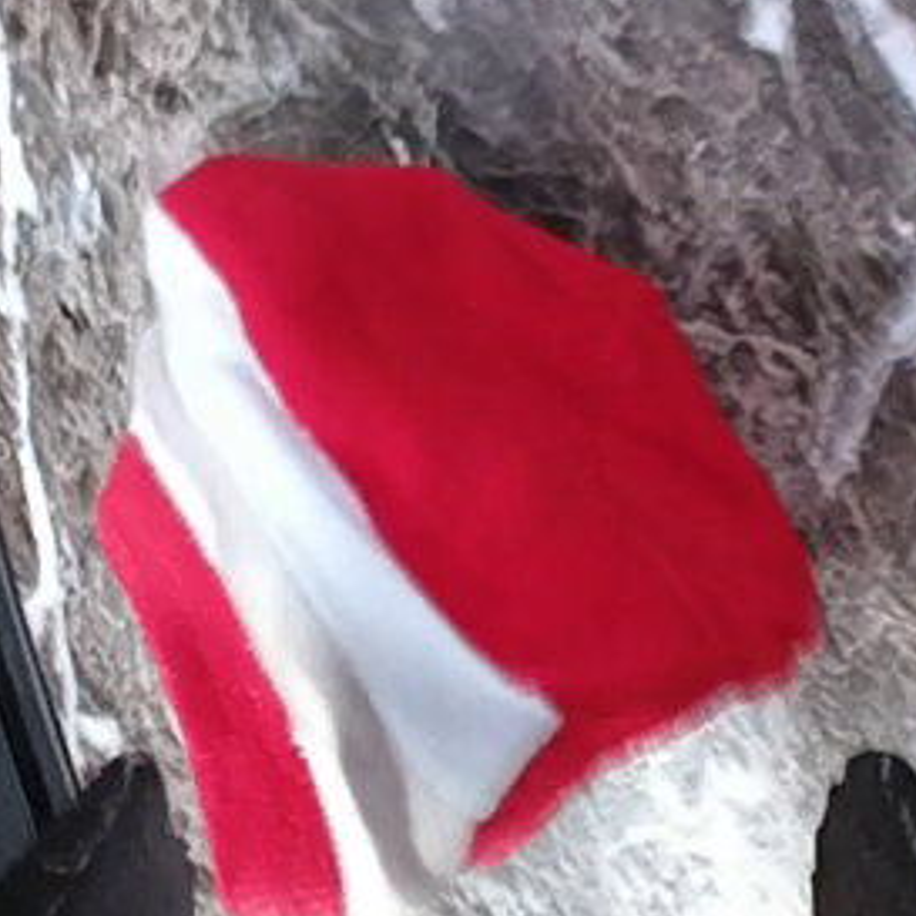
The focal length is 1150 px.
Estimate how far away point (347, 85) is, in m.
0.185
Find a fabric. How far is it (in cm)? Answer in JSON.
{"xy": [444, 528], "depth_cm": 10.2}
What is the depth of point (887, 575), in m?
0.144
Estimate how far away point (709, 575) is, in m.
0.116
